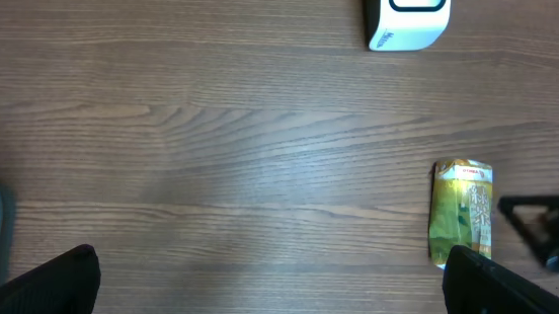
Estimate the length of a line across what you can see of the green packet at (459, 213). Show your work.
True size ≈ 6.8 cm
Endpoints: (431, 213), (489, 214)
Size in pixels = √((489 - 431)² + (214 - 213)²) = 58 px
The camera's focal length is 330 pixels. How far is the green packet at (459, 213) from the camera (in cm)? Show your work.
Depth = focal length × true size / size in pixels = 330 × 6.8 / 58 = 38.7 cm
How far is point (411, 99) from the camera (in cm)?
44.5
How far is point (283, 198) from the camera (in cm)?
41.2
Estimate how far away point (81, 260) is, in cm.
8.6
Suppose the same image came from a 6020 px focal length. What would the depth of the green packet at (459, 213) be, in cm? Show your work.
Depth = focal length × true size / size in pixels = 6020 × 6.8 / 58 = 705.8 cm
